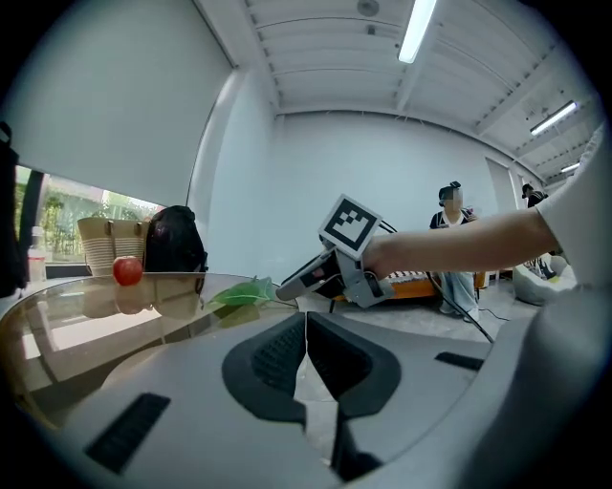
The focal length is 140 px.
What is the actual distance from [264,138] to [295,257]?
5.393 feet

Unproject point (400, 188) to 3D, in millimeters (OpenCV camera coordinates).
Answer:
(1325, -748, 1734)

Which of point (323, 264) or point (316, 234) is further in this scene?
point (316, 234)

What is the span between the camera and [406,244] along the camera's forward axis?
18.8 cm

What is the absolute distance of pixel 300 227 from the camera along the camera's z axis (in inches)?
73.50

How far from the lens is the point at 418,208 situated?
66.25 inches

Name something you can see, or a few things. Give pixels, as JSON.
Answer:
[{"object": "person", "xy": [450, 244]}]

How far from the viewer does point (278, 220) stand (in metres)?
1.897

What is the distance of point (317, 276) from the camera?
0.205 m

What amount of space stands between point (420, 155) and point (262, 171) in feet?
7.779

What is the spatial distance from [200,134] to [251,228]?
1008 mm

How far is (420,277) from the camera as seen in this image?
1006mm

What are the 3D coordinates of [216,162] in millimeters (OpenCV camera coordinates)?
(-637, -580, 884)

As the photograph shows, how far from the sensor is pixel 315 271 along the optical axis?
20.4cm

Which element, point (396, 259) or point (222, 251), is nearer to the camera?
point (396, 259)

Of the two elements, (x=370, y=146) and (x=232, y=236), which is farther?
(x=370, y=146)

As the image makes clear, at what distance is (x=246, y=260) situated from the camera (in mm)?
1361

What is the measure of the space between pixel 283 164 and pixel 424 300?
2.465m
